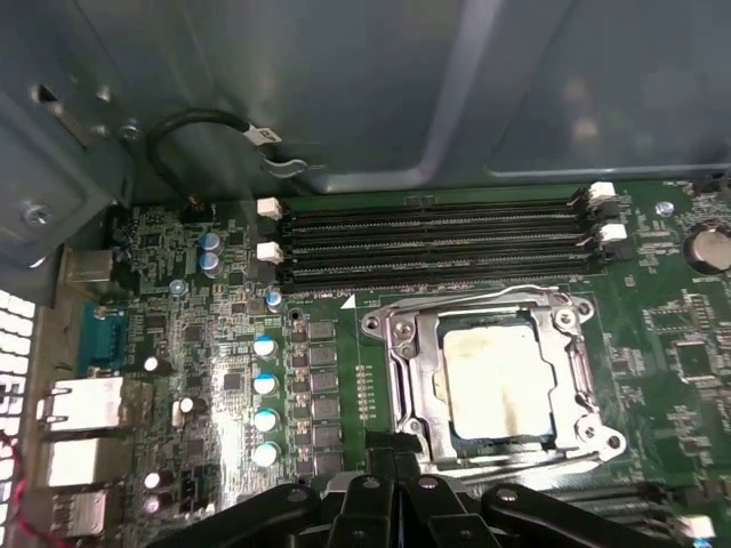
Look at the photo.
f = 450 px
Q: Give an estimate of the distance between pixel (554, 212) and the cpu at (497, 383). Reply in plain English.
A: My estimate is 8.7 cm.
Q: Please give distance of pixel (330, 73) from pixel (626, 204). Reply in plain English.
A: Somewhere around 15.9 cm.
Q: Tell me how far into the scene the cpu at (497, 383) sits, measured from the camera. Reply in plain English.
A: Approximately 18.2 cm.
